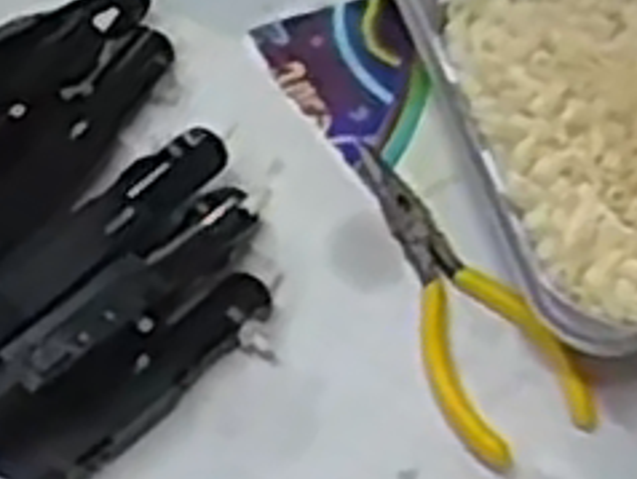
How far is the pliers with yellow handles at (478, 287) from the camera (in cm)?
54.5
